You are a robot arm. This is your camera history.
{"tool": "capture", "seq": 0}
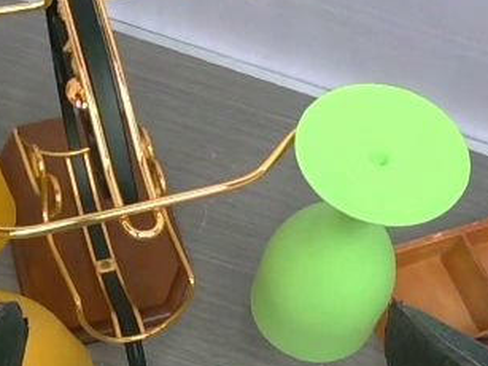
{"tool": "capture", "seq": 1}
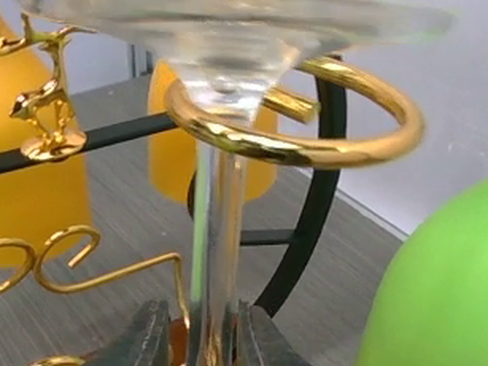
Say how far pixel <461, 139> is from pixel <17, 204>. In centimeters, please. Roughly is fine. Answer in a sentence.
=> distance from pixel <461, 139> to pixel <17, 204> is roughly 33 centimeters
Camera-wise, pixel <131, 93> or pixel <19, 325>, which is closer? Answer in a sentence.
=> Comparing pixel <131, 93> with pixel <19, 325>, the nearer to the camera is pixel <19, 325>.
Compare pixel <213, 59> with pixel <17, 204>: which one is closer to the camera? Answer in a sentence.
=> Between pixel <213, 59> and pixel <17, 204>, the one that comes first in depth is pixel <213, 59>.
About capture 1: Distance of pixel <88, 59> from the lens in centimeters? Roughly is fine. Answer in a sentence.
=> In camera coordinates, pixel <88, 59> has a depth of 76 centimeters.
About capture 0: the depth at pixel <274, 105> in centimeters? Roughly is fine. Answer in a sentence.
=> The camera sees pixel <274, 105> at a depth of 63 centimeters.
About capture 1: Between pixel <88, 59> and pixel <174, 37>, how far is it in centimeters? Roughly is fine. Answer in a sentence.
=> As the crow flies, pixel <174, 37> to pixel <88, 59> is 69 centimeters.
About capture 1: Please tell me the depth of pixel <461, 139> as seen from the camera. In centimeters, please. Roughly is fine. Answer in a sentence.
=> The depth at pixel <461, 139> is 47 centimeters.
